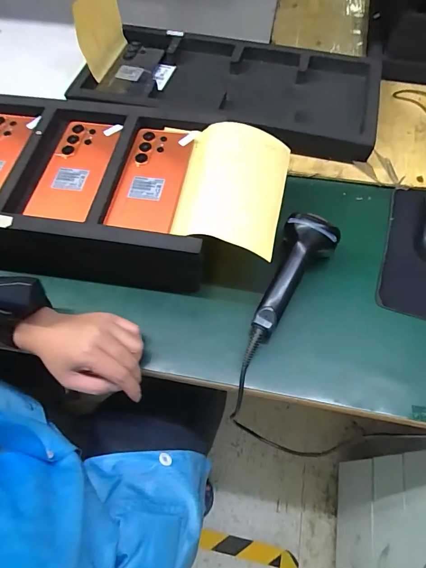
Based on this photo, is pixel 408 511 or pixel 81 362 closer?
pixel 81 362

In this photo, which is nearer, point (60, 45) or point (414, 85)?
point (414, 85)

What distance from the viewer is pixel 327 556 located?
975 millimetres

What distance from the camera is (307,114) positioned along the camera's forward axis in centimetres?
56.1

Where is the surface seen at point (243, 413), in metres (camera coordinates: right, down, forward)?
(0.092, 0.396, 1.101)

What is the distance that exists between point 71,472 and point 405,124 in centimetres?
68.1

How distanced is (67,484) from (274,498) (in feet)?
2.736

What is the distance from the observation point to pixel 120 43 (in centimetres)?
68.6

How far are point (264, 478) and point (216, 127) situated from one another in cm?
93.1

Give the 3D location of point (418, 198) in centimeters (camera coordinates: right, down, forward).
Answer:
(29.9, -12.4, 52.5)

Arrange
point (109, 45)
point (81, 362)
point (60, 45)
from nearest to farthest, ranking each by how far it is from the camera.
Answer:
1. point (81, 362)
2. point (109, 45)
3. point (60, 45)

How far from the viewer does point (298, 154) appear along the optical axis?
0.565m

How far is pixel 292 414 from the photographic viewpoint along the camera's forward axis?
106.3cm

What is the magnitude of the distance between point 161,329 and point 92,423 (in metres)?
0.234

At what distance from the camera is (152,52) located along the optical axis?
684mm

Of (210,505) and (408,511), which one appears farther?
(210,505)

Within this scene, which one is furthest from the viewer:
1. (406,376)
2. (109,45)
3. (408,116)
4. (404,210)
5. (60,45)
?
(60,45)

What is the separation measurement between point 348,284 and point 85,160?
380mm

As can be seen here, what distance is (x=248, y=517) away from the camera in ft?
3.212

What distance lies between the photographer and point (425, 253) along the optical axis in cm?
47.9

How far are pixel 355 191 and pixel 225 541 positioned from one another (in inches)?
36.95

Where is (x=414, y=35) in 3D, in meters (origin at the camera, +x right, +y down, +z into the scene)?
(0.345, -0.425, 0.617)

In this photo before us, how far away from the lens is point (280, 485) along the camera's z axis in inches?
39.56
